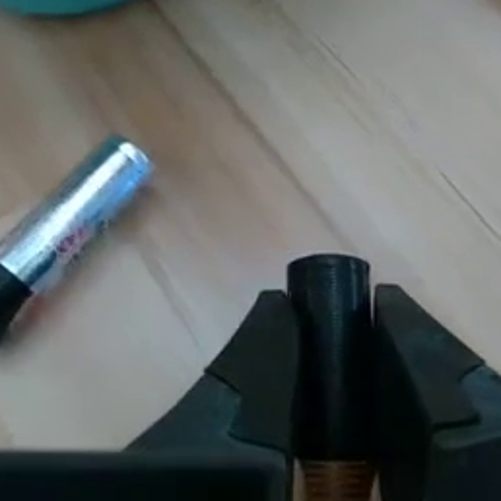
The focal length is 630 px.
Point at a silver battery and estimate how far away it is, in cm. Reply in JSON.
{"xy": [47, 241], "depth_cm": 12.5}
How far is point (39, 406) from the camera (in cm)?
12.2
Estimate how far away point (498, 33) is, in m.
0.167
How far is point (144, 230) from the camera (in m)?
0.138
